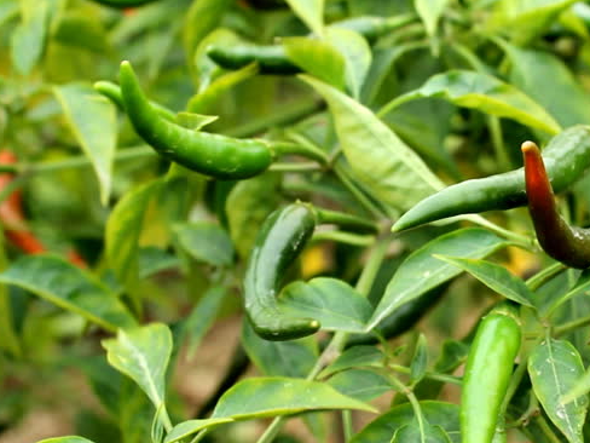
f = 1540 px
Sanity check: how long is the green leaf @ <267, 403> really (centimetres)? Roughly is fine. 7cm
From the green chili pepper @ <485, 401>, how far is the green leaf @ <267, 403> (centimetres)? Roughly is fine. 8cm
